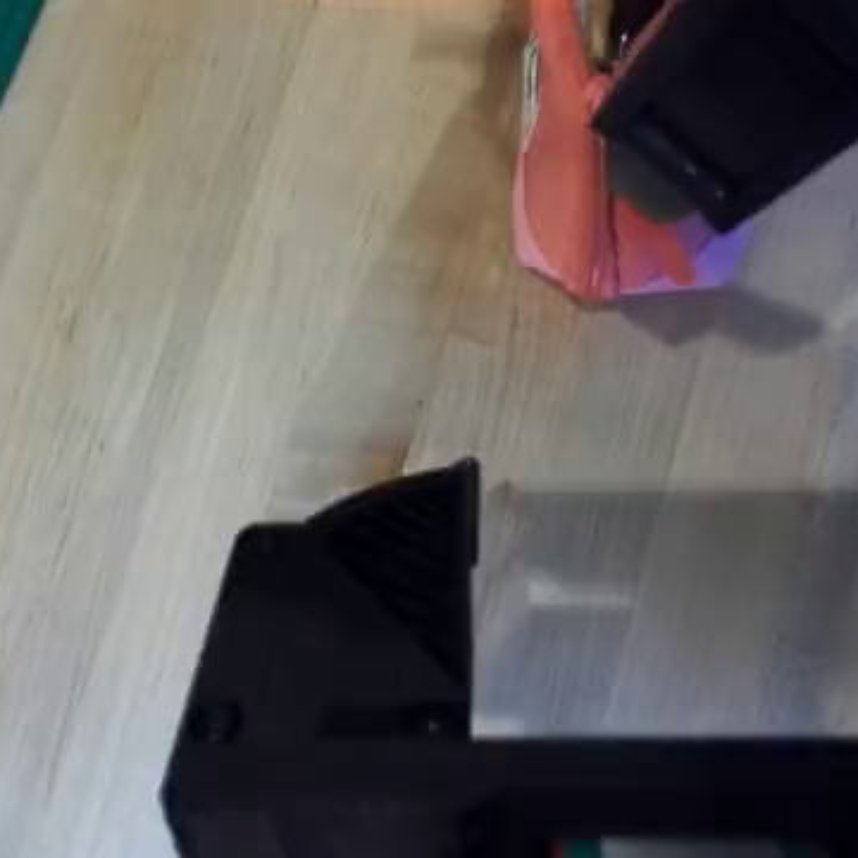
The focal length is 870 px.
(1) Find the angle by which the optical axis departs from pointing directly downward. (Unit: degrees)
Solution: 15
